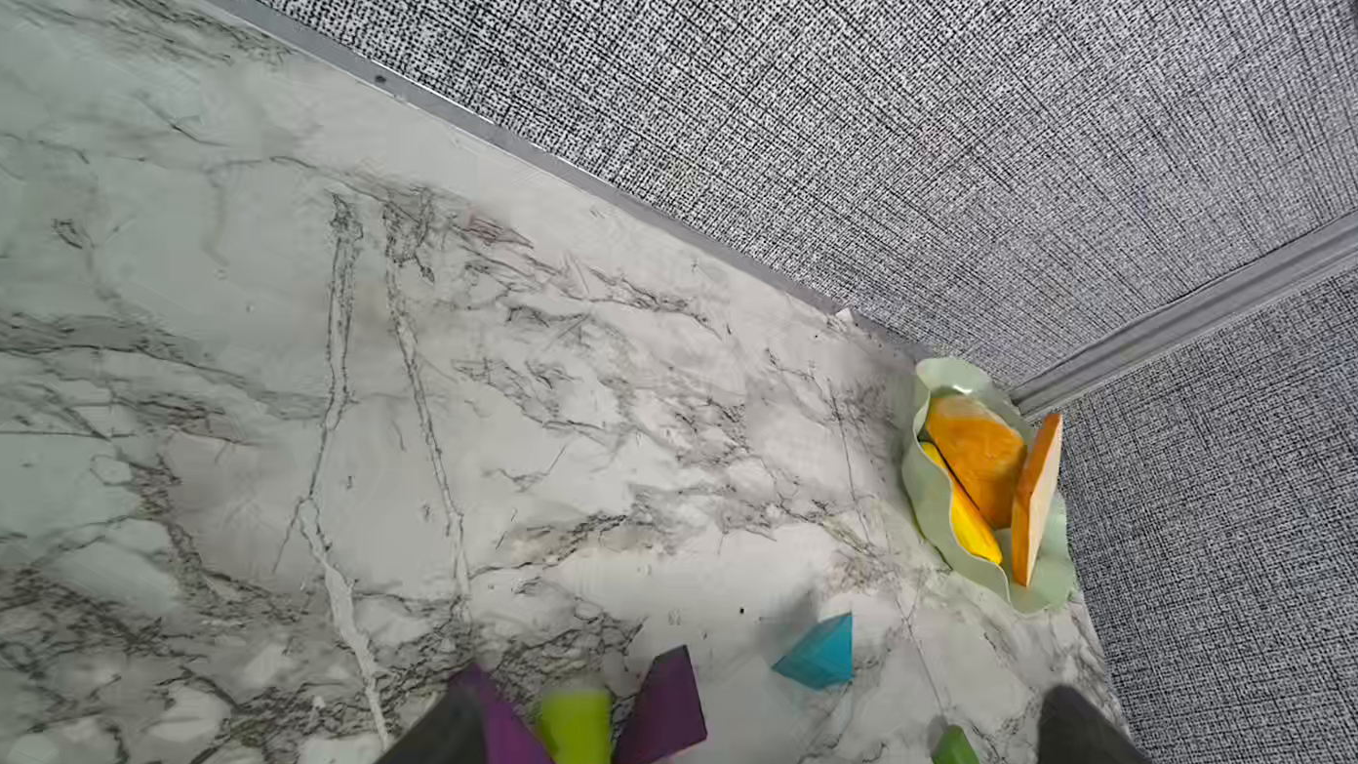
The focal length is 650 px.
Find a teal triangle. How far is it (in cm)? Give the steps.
Position in the image: (818, 663)
Opposite edges: (772, 667), (852, 645)
Span in pixels = √((852 − 772)² + (667 − 645)²) = 83 px
True span ≈ 4.9 cm
Distance from the camera = focal length × true span ÷ span in pixels = 650 × 4.9 ÷ 83 = 38.4 cm
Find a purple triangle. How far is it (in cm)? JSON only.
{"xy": [667, 711], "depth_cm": 29.9}
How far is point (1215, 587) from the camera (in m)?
0.671
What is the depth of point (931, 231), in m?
0.615
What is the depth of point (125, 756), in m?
0.202
